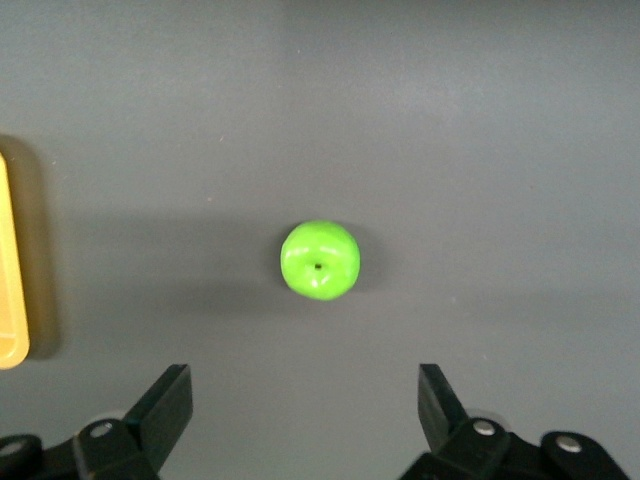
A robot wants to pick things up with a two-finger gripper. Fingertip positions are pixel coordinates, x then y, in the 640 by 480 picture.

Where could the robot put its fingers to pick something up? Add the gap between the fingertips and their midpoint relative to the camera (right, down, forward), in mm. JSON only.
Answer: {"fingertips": [[274, 254], [367, 259]], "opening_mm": 90, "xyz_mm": [-2, 15, 375]}

